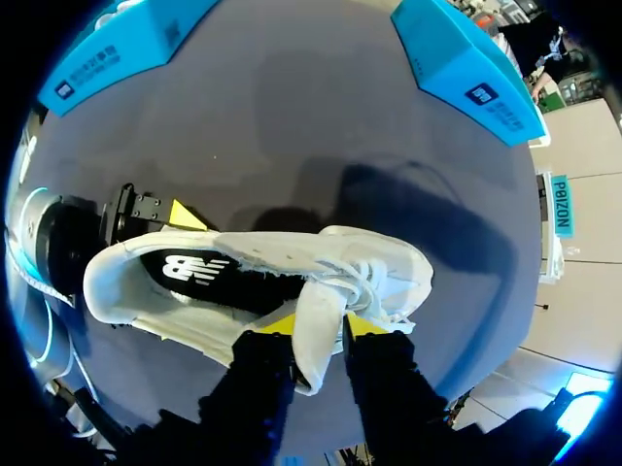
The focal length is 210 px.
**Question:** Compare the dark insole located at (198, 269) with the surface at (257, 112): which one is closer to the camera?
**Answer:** the dark insole located at (198, 269)

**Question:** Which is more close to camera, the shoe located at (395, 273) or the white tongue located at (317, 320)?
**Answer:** the white tongue

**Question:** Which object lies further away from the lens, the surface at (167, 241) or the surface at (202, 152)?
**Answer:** the surface at (202, 152)

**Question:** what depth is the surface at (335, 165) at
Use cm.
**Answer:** 21.3 cm

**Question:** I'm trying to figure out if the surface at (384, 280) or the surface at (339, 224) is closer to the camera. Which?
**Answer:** the surface at (384, 280)

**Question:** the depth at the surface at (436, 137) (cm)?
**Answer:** 25.6 cm

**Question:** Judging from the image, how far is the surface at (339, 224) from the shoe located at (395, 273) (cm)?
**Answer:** 8.4 cm

